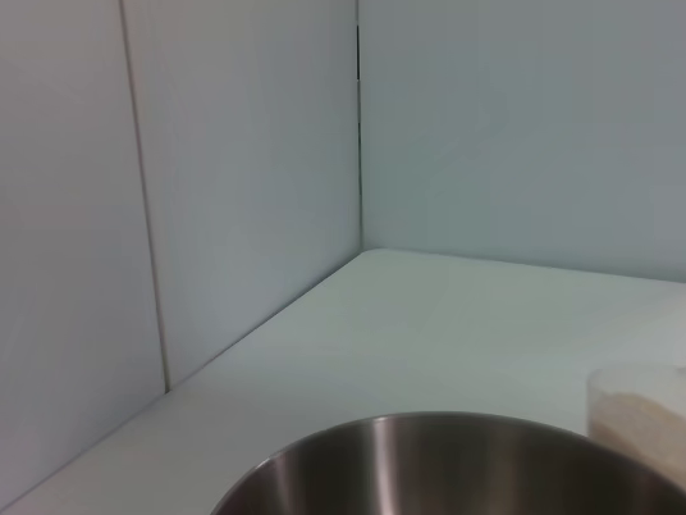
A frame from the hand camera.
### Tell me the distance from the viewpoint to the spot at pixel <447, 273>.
roughly 34.6 inches

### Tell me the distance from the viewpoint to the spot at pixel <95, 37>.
roughly 20.6 inches

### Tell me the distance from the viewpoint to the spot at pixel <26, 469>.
roughly 20.1 inches

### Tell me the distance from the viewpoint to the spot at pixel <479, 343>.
roughly 27.8 inches

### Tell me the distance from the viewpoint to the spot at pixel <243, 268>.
roughly 28.5 inches

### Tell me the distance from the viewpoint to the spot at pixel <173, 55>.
roughly 23.5 inches

